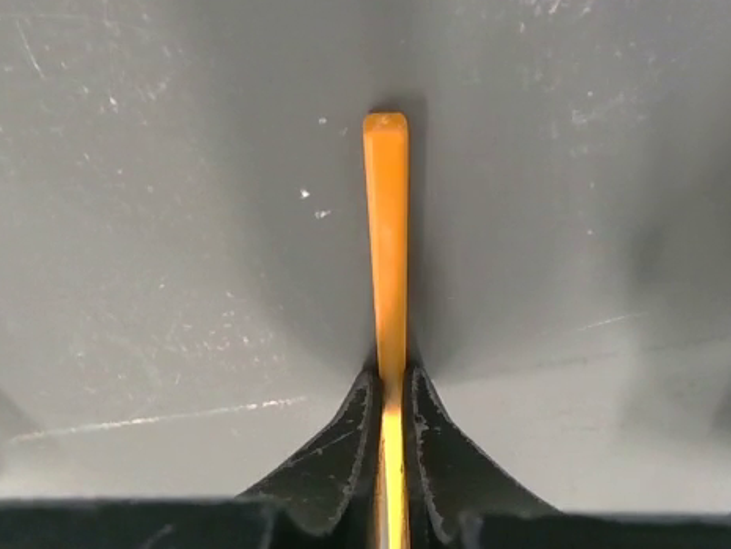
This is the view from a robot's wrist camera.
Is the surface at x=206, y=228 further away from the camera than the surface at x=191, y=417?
no
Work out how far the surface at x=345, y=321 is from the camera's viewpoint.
13.4cm from the camera.
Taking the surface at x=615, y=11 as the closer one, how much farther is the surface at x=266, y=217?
Around 2.8cm deeper.
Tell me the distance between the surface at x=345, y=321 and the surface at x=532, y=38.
The distance is about 7.0cm.
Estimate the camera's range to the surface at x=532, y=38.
It's 9.0cm away.
